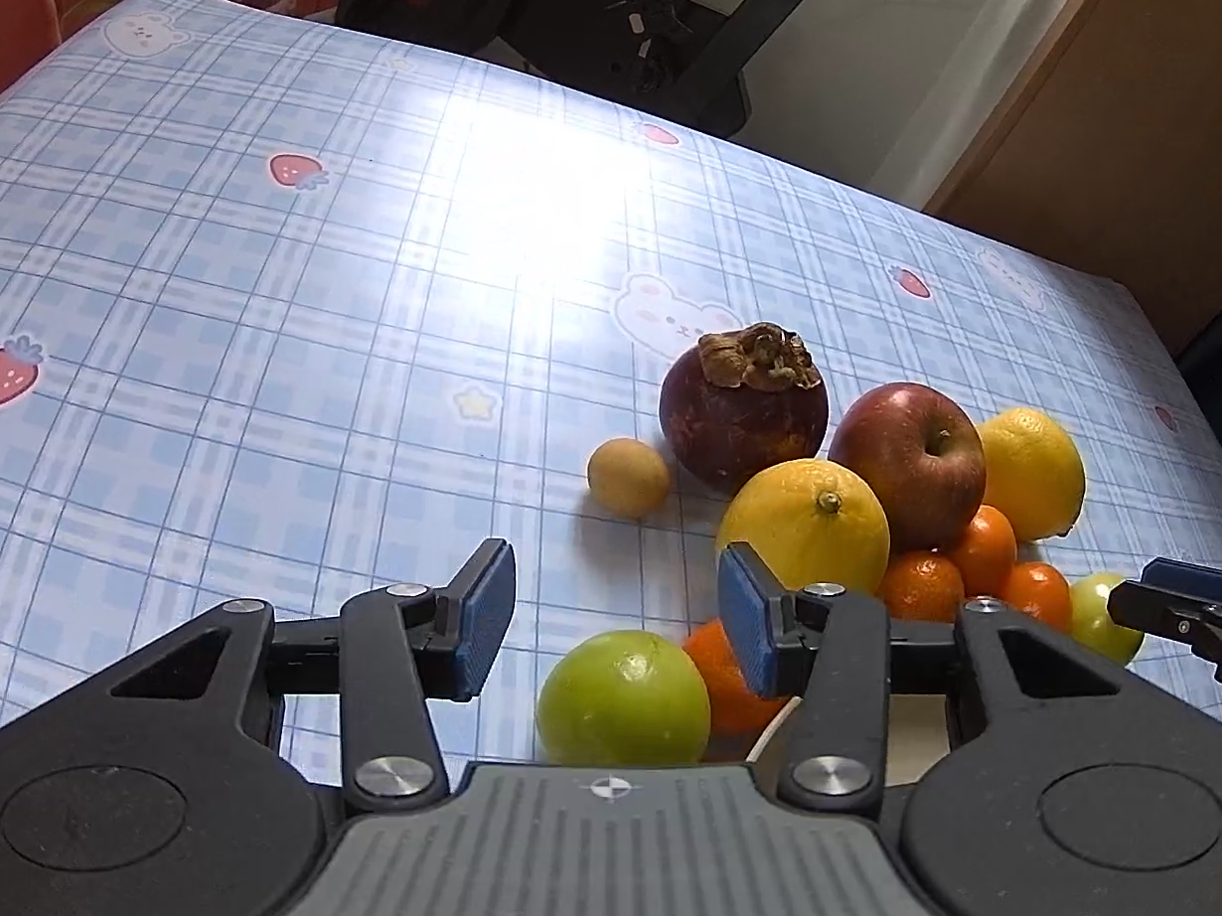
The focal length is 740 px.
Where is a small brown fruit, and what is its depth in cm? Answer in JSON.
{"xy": [629, 479], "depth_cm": 24.2}
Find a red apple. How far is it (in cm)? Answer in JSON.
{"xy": [912, 464], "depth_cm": 24.6}
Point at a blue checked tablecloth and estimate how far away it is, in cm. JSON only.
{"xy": [231, 325], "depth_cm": 24.4}
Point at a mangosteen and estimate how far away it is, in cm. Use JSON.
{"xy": [743, 414], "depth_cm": 24.1}
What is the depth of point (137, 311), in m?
0.231
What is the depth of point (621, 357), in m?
0.303
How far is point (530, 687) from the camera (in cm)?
20.3
